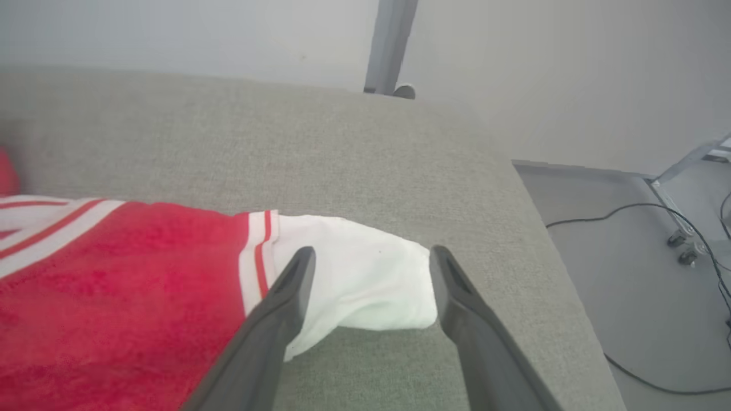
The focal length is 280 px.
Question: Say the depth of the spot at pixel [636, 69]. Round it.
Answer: Estimated at 54 cm.

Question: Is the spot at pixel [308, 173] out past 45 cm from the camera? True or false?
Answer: false

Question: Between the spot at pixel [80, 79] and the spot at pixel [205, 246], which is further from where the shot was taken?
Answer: The spot at pixel [80, 79] is the farther one.

